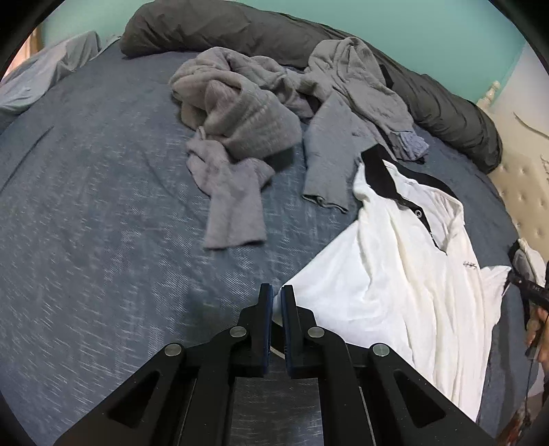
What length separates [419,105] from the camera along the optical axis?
553 millimetres

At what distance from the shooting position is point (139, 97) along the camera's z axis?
27.5cm

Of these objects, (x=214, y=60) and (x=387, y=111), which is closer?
(x=214, y=60)

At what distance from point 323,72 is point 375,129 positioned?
0.671ft

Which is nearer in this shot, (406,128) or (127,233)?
(127,233)

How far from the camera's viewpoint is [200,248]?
0.173 metres

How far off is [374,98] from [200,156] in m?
0.500

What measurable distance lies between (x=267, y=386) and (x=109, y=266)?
163mm

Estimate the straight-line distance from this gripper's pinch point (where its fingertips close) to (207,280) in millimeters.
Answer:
62

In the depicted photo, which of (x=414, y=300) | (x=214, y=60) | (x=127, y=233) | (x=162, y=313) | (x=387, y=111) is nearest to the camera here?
(x=162, y=313)

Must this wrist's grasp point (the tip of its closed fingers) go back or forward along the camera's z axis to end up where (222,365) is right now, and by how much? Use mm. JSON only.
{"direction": "back", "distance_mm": 71}

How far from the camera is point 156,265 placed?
154mm

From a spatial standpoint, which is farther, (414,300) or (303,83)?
(303,83)

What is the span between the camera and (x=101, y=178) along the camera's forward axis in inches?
6.96

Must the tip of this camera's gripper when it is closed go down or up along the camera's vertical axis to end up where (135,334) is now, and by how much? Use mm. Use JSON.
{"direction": "down", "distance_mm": 42}

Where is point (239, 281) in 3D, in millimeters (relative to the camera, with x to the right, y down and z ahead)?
(-29, 39, 168)

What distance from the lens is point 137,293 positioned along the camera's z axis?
137 millimetres

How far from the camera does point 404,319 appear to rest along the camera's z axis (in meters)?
0.181

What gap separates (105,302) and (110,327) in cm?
2.1

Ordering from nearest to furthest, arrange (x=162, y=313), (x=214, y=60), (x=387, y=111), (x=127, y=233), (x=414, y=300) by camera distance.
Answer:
1. (x=162, y=313)
2. (x=127, y=233)
3. (x=414, y=300)
4. (x=214, y=60)
5. (x=387, y=111)

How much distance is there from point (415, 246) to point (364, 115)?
336mm

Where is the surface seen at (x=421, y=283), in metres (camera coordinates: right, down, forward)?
(0.180, 0.062, 0.212)

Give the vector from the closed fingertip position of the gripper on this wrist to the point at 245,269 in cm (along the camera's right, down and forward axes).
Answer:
(-2.5, -0.5, 4.4)

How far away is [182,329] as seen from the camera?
13.6 cm

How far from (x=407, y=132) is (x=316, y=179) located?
40.4cm

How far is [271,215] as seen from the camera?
0.698 feet

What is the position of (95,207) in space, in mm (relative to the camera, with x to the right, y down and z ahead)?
(-188, -28, 159)
